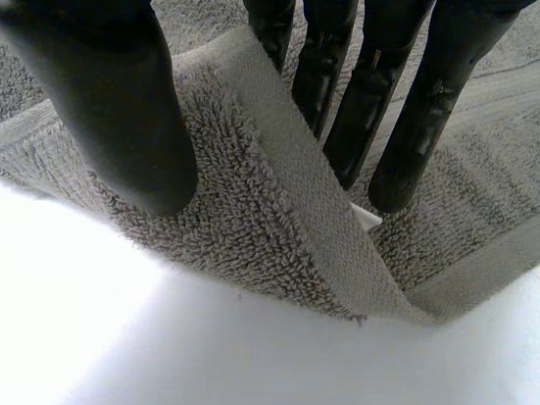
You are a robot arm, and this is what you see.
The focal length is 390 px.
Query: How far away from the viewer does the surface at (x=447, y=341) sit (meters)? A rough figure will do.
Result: About 0.14 m.
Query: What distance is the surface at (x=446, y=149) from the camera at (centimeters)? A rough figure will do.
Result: It's roughly 18 cm from the lens.
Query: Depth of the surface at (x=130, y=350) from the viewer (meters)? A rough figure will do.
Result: 0.13 m, roughly.
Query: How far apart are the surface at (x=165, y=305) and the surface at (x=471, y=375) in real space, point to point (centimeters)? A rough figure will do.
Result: About 11 cm apart.
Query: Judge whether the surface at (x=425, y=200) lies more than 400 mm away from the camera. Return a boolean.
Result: False
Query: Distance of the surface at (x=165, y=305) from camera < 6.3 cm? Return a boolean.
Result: False
